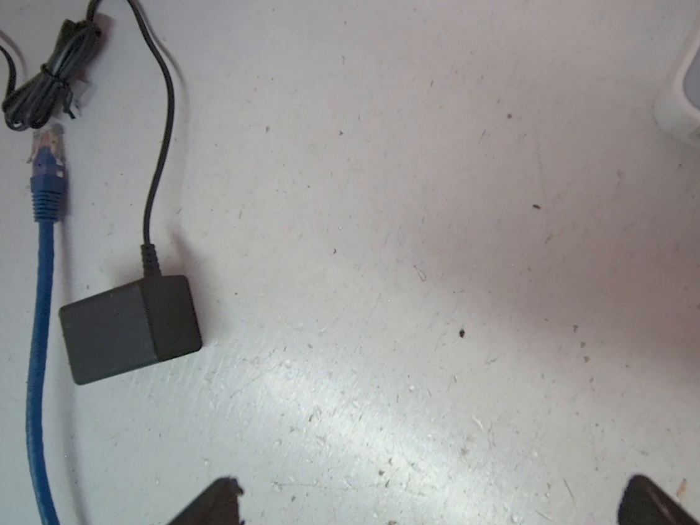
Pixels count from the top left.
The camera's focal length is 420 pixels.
- Depth estimate for the black adapter at pixel x=128, y=328, please.
A) 0.331 m
B) 0.557 m
C) 0.197 m
D) 0.936 m
- C
- Depth estimate for the point at x=143, y=344, please.
A) 0.019 m
B) 0.194 m
C) 0.041 m
D) 0.090 m
- B
- Depth estimate for the plug at pixel x=47, y=163, please.
A) 0.131 m
B) 0.072 m
C) 0.039 m
D) 0.240 m
- D
